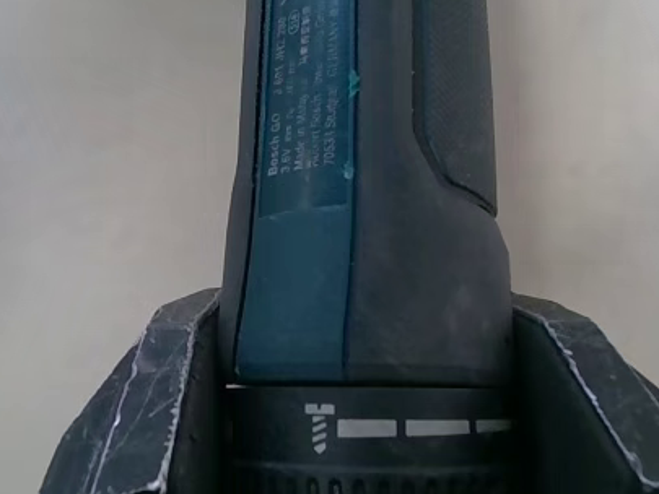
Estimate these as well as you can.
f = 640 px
How far away does the electric screwdriver @ column 368, row 125 sit from the point where this was shot (millimetres)? Use a full sentence.

The image puts the electric screwdriver @ column 368, row 125 at a depth of 75 mm.

What's the depth of point column 65, row 242 in this frame (millimetres)? Use a full sentence.

Along the camera's viewing axis, point column 65, row 242 is 132 mm out.

depth from camera for point column 301, row 44
Measure in millimetres. Use a full sentence.

Relative to the camera, point column 301, row 44 sits at a depth of 80 mm.

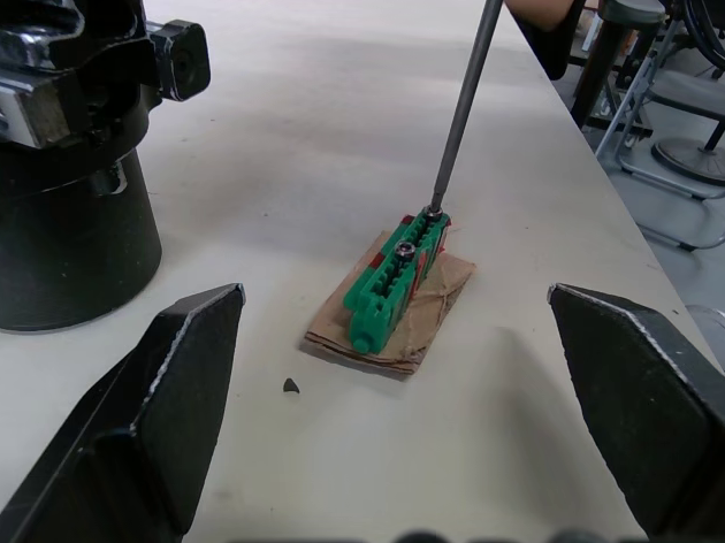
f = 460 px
How far away does the green block @ column 396, row 284 sit from the point where this was shot (millimetres)? Use a full sentence.

The image puts the green block @ column 396, row 284 at a depth of 105 mm.

What's the depth of point column 266, row 373 in this frame (millimetres)? Use a full sentence.

Along the camera's viewing axis, point column 266, row 373 is 103 mm out.

depth from camera for point column 326, row 307
Measure in millimetres. Use a full sentence.

Relative to the camera, point column 326, row 307 sits at a depth of 116 mm.

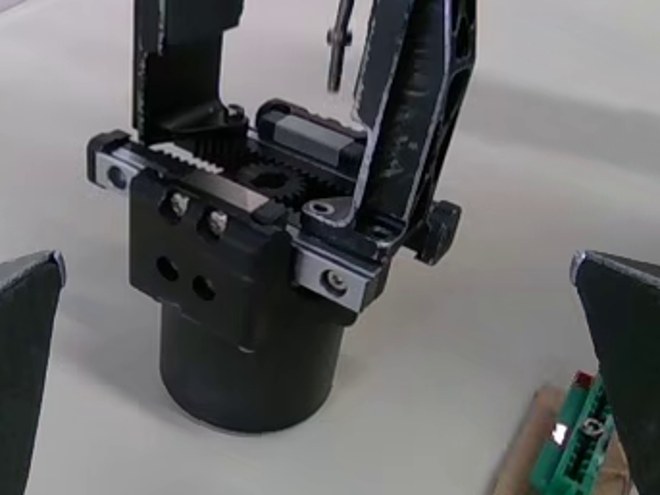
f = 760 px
How far away does the green-and-brown block @ column 574, row 468 sit from the point where this was shot (millimetres)? Use a full sentence.

The image puts the green-and-brown block @ column 574, row 468 at a depth of 187 mm.

What's the depth of point column 218, row 126 in this frame (millimetres)? Use a full sentence.

Along the camera's viewing axis, point column 218, row 126 is 185 mm out.

depth from camera for point column 628, row 416
Measure in millimetres. Use a full sentence.

Relative to the camera, point column 628, row 416 sits at a depth of 92 mm.

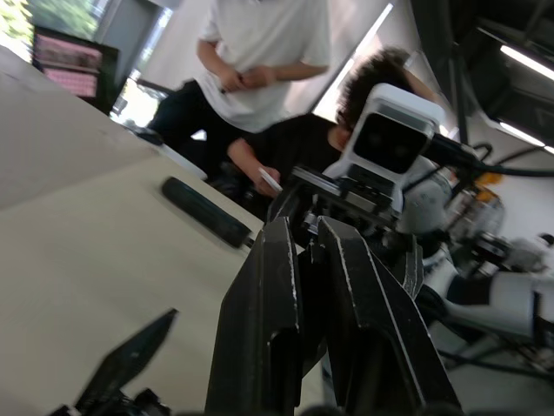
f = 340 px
How far away does the electric screwdriver @ column 204, row 213 sit from the point where this was shot (millimetres)? Use a full sentence.

The image puts the electric screwdriver @ column 204, row 213 at a depth of 556 mm.

What's the depth of point column 217, row 58 in this frame (millimetres)? Use a full sentence.

Along the camera's viewing axis, point column 217, row 58 is 1158 mm out.

depth from camera for point column 430, row 291
Measure in millimetres. Use a full sentence.

Relative to the camera, point column 430, row 291 sits at a depth of 354 mm.

